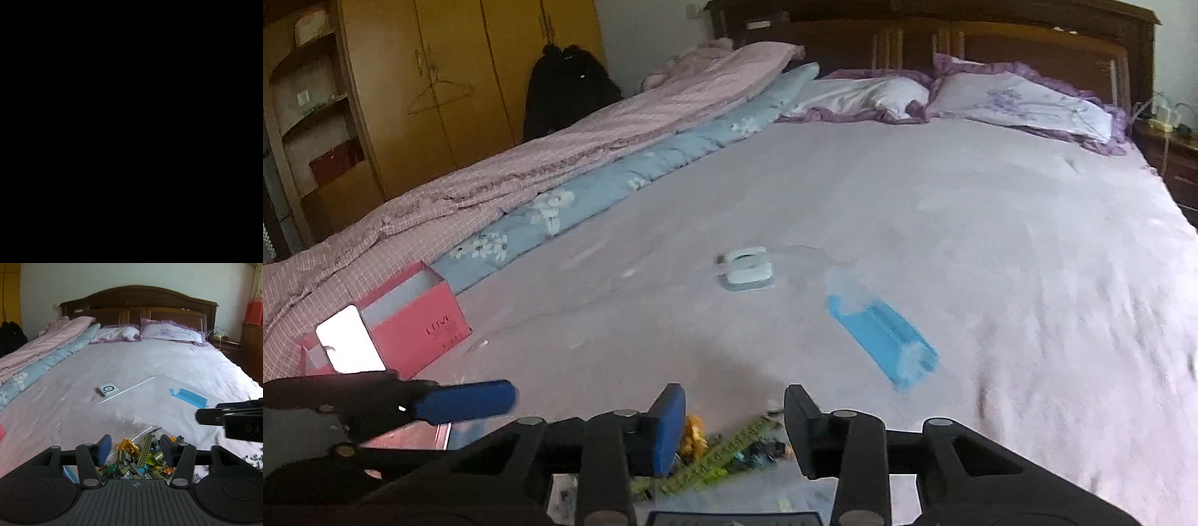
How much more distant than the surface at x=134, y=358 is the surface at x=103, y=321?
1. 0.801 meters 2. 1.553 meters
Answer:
1
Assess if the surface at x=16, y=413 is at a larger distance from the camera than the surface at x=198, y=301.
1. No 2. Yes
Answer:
1
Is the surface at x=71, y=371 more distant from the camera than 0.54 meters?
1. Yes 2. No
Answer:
1
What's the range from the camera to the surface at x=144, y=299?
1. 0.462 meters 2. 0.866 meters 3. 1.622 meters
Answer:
3
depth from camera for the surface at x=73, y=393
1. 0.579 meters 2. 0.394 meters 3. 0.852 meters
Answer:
1
